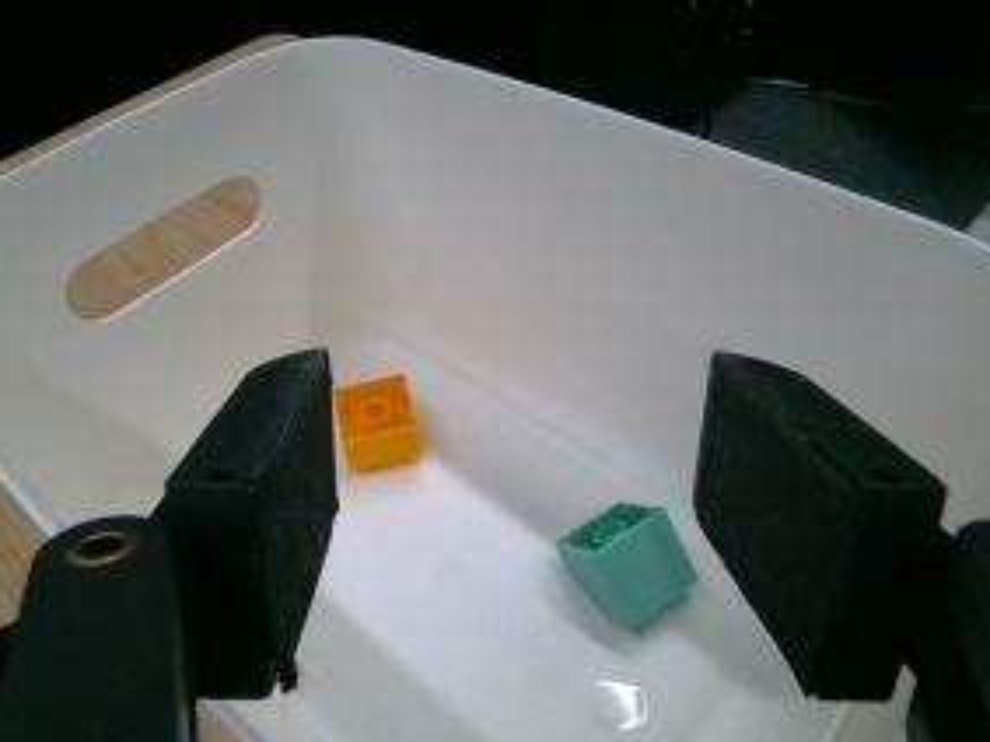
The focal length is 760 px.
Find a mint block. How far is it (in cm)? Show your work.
Pixel: (627, 561)
Edge pixels: (586, 594), (676, 534)
Apparent size = √((676 - 586)² + (594 - 534)²) = 108 px
Actual size ≈ 3.8 cm
Distance = focal length · actual size / apparent size = 760 · 3.8 / 108 = 26.7 cm
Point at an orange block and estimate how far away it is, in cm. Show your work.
Pixel: (376, 421)
Edge pixels: (369, 383), (388, 468)
Apparent size = √((388 - 369)² + (468 - 383)²) = 87 px
Actual size ≈ 3.7 cm
Distance = focal length · actual size / apparent size = 760 · 3.7 / 87 = 32.3 cm
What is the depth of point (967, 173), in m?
1.572
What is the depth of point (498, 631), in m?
0.271
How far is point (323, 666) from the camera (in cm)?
26.6
